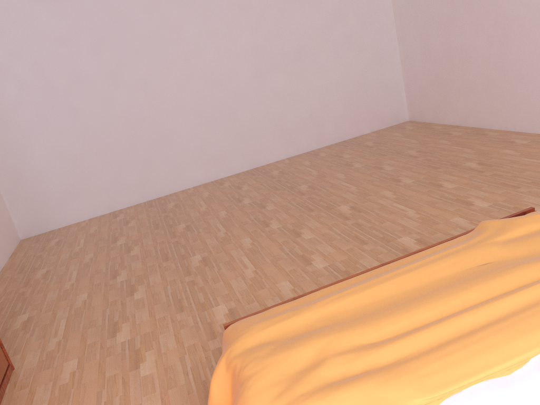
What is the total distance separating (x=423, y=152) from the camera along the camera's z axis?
4347 mm

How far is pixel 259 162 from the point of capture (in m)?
5.37

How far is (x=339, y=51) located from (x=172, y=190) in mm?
2473

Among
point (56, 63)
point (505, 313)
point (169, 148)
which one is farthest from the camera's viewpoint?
point (169, 148)

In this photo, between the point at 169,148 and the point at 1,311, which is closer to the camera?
the point at 1,311

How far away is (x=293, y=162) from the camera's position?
17.0ft

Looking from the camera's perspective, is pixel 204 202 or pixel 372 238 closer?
pixel 372 238

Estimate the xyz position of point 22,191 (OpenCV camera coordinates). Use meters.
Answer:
(-2.47, -0.11, 4.68)

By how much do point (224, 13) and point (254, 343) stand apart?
4.19 m

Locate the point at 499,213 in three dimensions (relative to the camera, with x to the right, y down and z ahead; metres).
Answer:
(1.35, 0.06, 2.75)

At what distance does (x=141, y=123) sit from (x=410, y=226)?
3145mm

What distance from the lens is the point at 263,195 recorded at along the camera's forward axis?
13.9ft

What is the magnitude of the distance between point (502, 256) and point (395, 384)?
77cm

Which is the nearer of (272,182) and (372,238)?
(372,238)

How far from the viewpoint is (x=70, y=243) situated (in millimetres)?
4238

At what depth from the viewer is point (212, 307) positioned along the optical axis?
2.49 m

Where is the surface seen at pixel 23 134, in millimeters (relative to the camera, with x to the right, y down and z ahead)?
(-2409, -662, 4569)

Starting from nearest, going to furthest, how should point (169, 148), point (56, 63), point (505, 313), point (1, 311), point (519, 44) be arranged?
point (505, 313), point (1, 311), point (519, 44), point (56, 63), point (169, 148)

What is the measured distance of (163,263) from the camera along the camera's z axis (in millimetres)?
3239

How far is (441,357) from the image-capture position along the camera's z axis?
1213mm

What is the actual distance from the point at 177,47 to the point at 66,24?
3.48ft

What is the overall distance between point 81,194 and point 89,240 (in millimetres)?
869

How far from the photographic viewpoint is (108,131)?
4.80 metres
